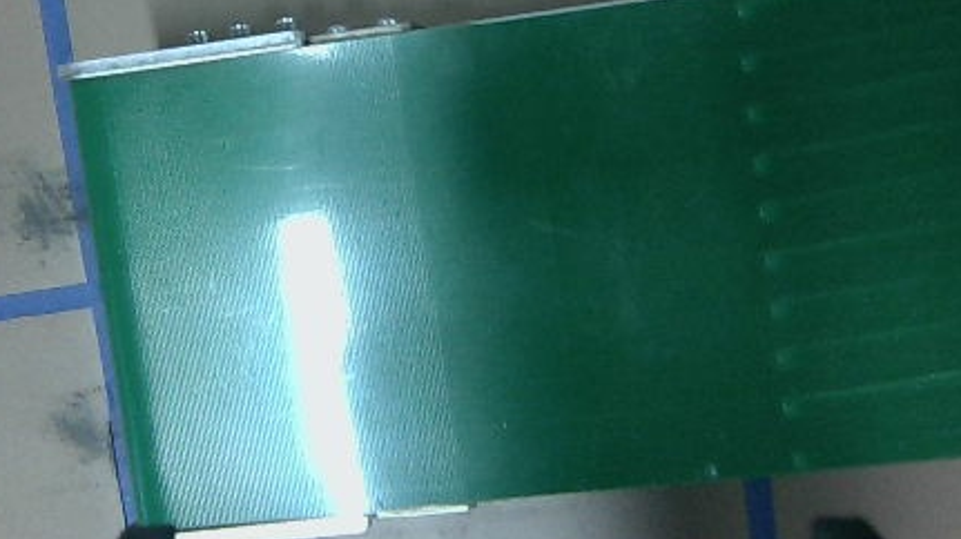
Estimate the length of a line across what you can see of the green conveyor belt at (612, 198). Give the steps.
Physical size ~ 14.5 cm
Edge pixels: (592, 11), (644, 482)
Size in the image = sqrt((644 - 592)**2 + (482 - 11)**2) = 474 px
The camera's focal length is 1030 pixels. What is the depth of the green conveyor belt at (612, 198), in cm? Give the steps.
Depth = focal length * physical size / size in the image = 1030 * 14.5 / 474 = 31.5 cm
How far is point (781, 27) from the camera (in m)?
0.30
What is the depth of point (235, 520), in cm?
33.0
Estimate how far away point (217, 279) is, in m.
0.33
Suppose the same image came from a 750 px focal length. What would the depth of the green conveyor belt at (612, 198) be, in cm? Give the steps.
Depth = focal length * physical size / size in the image = 750 * 14.5 / 474 = 22.9 cm
